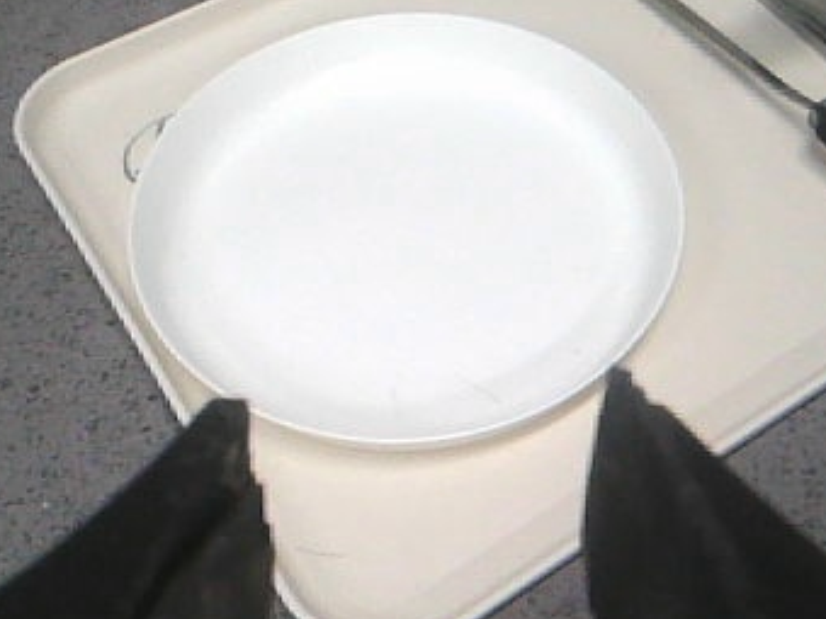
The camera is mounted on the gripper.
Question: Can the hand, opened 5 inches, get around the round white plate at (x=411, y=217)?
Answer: no

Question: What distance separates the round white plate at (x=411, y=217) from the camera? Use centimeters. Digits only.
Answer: 41.2

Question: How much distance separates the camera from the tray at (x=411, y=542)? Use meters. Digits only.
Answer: 0.339

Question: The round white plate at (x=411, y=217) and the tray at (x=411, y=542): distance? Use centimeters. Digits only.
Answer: 11.7

